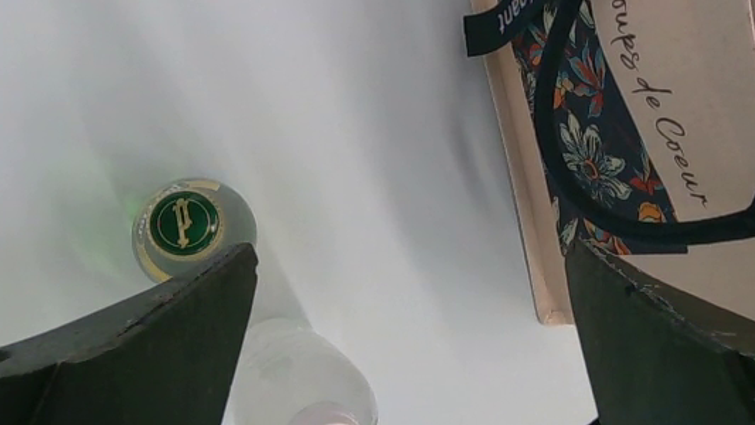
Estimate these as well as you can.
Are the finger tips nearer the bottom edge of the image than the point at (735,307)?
no

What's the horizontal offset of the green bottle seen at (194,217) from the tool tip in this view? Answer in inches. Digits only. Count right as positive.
-3

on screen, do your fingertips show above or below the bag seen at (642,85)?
below

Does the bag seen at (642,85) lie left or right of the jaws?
right

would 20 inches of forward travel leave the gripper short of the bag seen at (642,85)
no

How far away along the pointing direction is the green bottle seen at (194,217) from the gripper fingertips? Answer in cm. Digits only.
4

